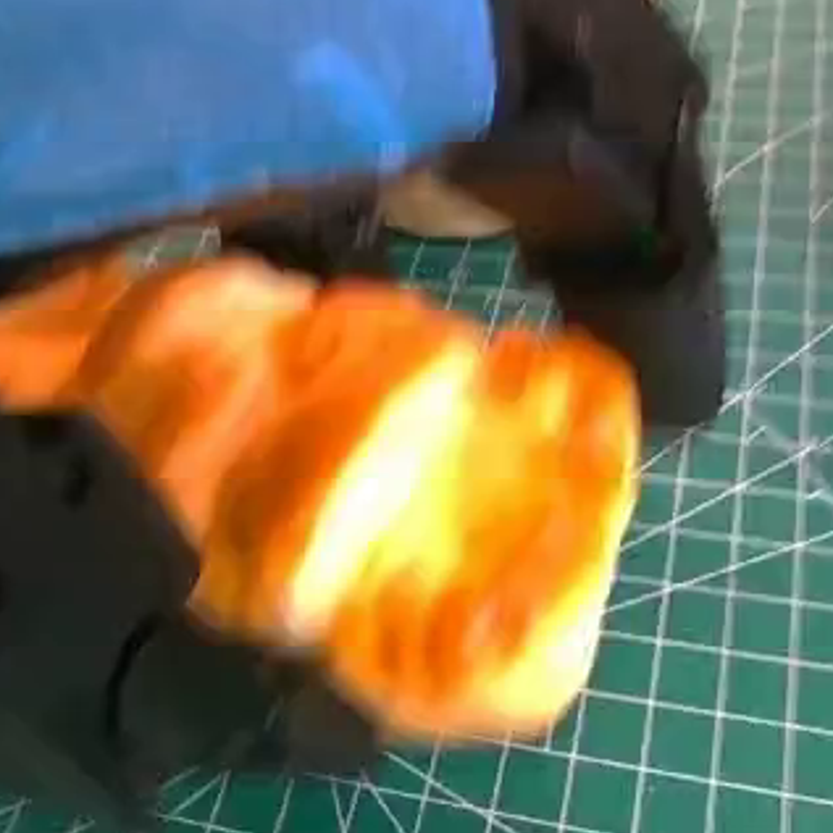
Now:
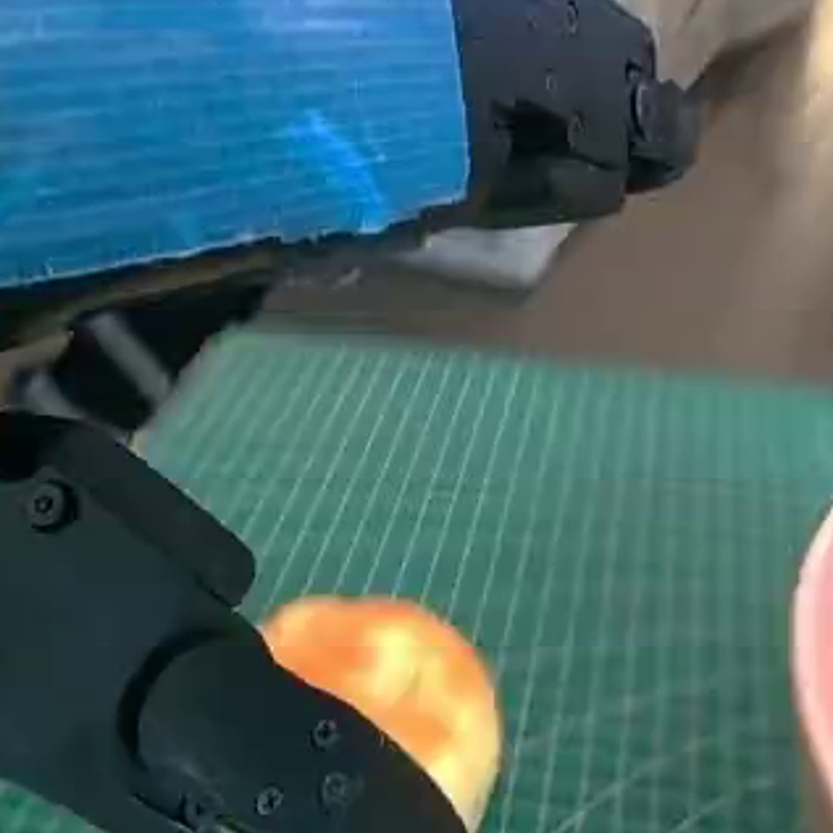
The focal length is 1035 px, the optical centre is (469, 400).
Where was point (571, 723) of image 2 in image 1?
[751, 70]
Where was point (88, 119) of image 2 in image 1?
moved
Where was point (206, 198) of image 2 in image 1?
moved
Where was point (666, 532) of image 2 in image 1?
out of view
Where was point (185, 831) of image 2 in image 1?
on the gripper
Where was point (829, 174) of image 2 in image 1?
out of view
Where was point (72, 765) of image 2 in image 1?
on the gripper
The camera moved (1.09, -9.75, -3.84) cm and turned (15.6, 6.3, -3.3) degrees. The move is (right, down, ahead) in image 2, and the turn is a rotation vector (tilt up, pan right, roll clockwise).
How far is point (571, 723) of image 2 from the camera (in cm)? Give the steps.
In image 1: (751, 70)
Lens distortion: small
Corrected for the turn = (751, 70) rotated by (-15.6, -6.3, 3.3) degrees = (631, 379)
Disparity in y = 379 - 723 = -344 px
Pixels from centre = 379 - 400 = -21 px
Depth = (focal length * move down - pixels from centre * move ahead) / disparity = (1035 * (-9.75) - (-21) * (-3.84)) / (-344) = (-10091.25 - 80.64) / (-344) = -10171.89 / (-344) = 29.6 cm
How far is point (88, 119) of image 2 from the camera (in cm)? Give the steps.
In image 1: it moved, so can't triangulate
Estimated depth ≈ 6.2 cm
